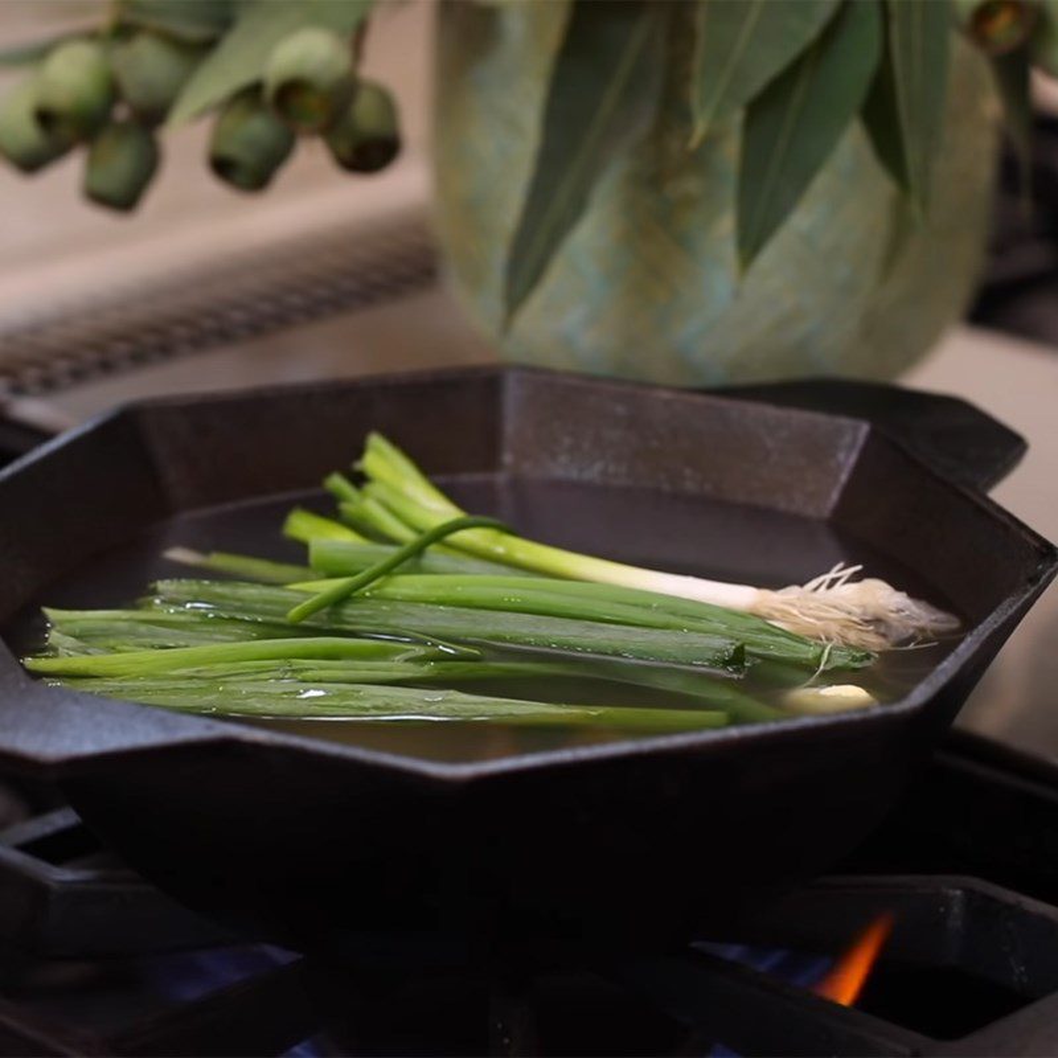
The depth gap between the green onion stalk at x=389, y=705 and the farther point at x=523, y=415 is 8 inches.
From the lens, the green seed pod at x=310, y=78 is about 32 inches away.
The actual distance between the point at x=537, y=431 and the green seed pod at x=310, y=78 is close to 5 inches.
The z-distance from the camera to the point at x=339, y=418 is 32 inches.
Between the point at x=537, y=431 and the point at x=19, y=901, the one more in the foreground is the point at x=19, y=901.
